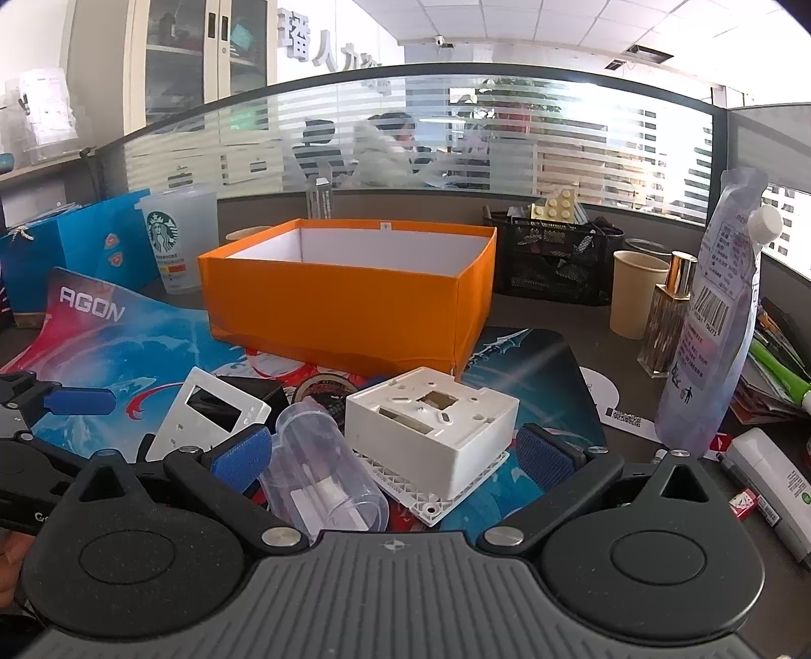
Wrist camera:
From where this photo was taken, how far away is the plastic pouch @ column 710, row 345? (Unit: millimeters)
186 mm
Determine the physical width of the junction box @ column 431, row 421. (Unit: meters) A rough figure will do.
0.10 m
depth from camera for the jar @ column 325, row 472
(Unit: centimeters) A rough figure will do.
18 cm
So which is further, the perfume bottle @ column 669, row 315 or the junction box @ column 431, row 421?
the perfume bottle
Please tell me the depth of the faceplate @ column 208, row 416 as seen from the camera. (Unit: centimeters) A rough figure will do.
23 cm
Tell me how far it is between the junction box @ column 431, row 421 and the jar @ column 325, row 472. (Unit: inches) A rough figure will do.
3 in
